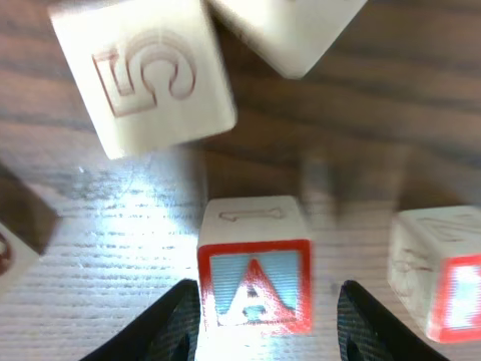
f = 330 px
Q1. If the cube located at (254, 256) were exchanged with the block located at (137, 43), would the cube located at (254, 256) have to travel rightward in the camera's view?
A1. No

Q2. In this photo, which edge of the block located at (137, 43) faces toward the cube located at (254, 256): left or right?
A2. Right

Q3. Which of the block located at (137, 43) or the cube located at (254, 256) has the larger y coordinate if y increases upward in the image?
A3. The block

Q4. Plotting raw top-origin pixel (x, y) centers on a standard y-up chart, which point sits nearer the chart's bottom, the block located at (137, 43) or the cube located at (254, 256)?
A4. The block

